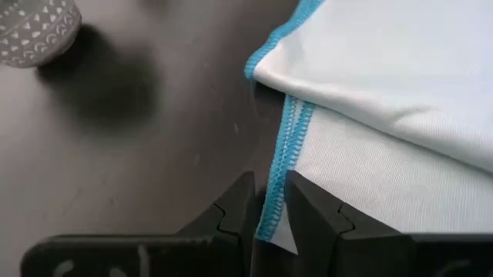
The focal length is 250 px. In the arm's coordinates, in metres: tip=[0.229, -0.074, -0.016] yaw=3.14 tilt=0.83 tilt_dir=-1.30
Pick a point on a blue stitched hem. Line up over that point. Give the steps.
Blue stitched hem: at (271, 219)
Going straight down, the gripper lands at: (271, 184)
Error right in the picture ≈ -0.001 m
Error up in the picture ≈ -0.015 m
Picture right, in the arm's axes = (cos(yaw), sin(yaw)) = (cos(3.14), sin(3.14)) = (-1.000, 0.002)
Picture up, in the arm's axes = (-sin(yaw), cos(yaw)) = (-0.002, -1.000)
Move = error right · picture right + error up · picture up = -0.001 · (-1.000, 0.002) + (-0.015) · (-0.002, -1.000) = (0.001, 0.015) m
Goal = tip + move = (0.229, -0.074) + (0.001, 0.015) = (0.230, -0.059) m
Length of the move = √(0.001² + 0.015²) = 0.015 m
Lined up to begin with (within 0.02 m)? 0.015 < 0.02, so yes
